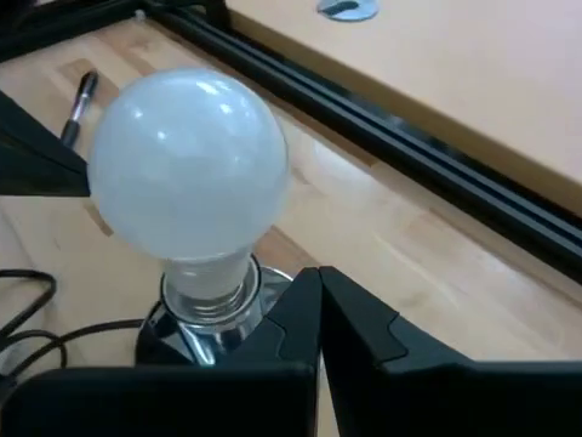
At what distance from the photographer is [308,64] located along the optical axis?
426mm

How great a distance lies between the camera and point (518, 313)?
22.6 centimetres

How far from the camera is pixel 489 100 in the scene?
35.0 cm

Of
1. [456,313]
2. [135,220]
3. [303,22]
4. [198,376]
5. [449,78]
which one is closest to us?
[198,376]

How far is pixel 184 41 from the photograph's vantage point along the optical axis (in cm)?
45.4

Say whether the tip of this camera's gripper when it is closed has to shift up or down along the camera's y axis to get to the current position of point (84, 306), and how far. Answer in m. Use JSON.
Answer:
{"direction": "down", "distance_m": 0.035}

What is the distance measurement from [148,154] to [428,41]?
409mm

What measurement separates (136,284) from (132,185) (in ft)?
0.536

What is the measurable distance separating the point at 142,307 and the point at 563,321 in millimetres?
243

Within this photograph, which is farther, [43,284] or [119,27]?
[119,27]

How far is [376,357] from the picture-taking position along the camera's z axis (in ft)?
0.203

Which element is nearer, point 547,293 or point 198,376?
point 198,376

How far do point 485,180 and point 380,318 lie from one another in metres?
0.232

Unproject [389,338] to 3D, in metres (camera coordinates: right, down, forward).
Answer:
(0.017, 0.020, 0.067)

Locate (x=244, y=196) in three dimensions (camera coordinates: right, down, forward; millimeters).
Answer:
(-12, -6, 106)

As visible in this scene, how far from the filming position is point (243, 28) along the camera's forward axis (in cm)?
48.5

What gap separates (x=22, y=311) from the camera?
0.236 meters

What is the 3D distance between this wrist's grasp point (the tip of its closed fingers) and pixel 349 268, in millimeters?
143

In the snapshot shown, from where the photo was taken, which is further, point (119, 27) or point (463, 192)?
point (119, 27)

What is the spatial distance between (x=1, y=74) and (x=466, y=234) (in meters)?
0.482

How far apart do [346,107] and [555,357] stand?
0.229 meters

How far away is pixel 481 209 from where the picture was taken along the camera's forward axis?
0.871 feet

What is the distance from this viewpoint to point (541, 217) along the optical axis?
24.8 cm

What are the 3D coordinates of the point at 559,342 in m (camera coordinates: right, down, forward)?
(0.147, 0.068, 0.214)

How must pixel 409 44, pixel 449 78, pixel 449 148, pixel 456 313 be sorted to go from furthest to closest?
pixel 409 44 > pixel 449 78 > pixel 449 148 > pixel 456 313

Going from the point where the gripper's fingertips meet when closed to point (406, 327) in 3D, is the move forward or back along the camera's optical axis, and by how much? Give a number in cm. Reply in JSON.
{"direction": "back", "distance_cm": 3.8}

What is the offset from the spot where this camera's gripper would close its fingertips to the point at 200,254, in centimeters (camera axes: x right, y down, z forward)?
(-3.6, -0.8, 0.1)
